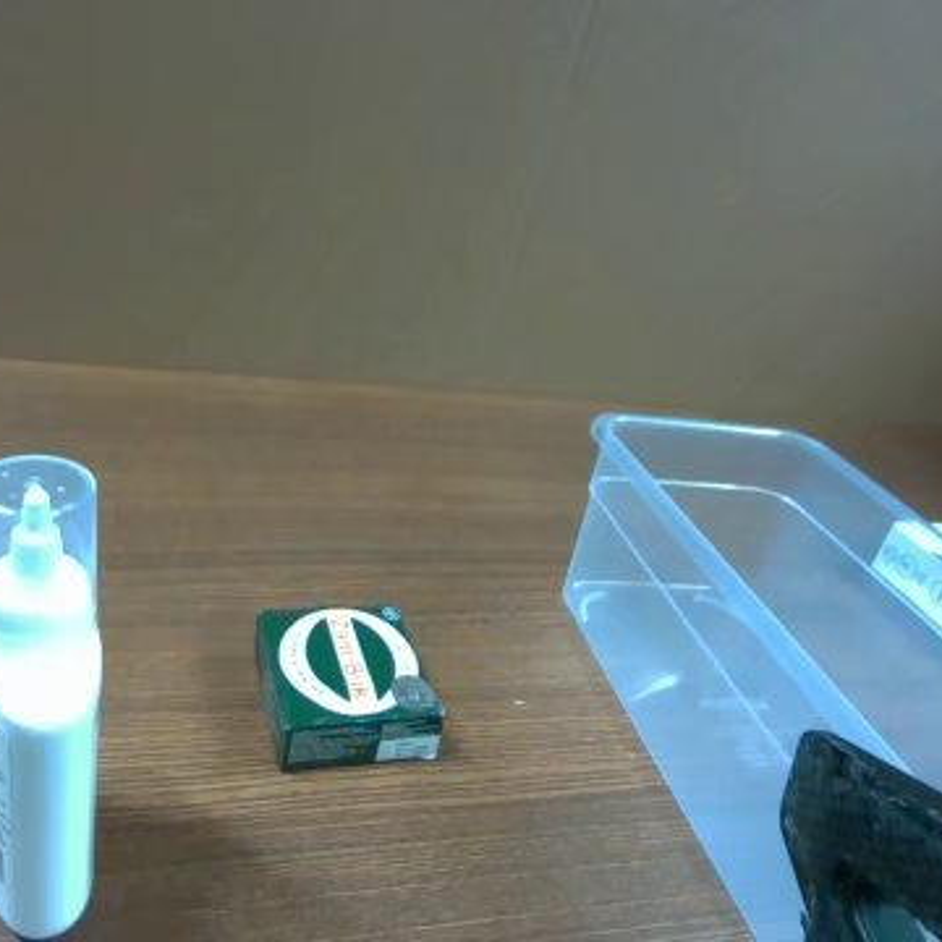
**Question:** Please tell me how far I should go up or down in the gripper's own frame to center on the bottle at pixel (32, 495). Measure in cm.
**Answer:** The up/down offset of the bottle at pixel (32, 495) from the tool axis, in the end effector's frame, is 2.3 centimetres down.

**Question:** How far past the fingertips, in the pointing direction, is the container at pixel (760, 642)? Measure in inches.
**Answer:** I'd say 6.1 inches.

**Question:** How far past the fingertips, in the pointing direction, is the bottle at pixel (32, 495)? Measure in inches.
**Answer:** I'd say 4.3 inches.

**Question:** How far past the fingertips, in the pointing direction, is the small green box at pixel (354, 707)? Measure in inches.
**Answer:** I'd say 6.9 inches.

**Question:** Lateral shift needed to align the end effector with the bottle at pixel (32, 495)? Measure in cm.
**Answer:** My estimate is 8.5 centimetres to the left.

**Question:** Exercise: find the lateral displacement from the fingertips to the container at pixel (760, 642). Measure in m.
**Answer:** Just about 0.124 metres to the right.

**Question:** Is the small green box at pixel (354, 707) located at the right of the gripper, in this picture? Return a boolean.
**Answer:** false

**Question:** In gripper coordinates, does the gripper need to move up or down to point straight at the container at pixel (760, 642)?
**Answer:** In the gripper's frame, the vertical direction toward the container at pixel (760, 642) is down.

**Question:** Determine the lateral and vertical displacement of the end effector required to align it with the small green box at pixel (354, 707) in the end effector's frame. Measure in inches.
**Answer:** It's 0.4 inches to the left and 5.7 inches down in the gripper's frame.

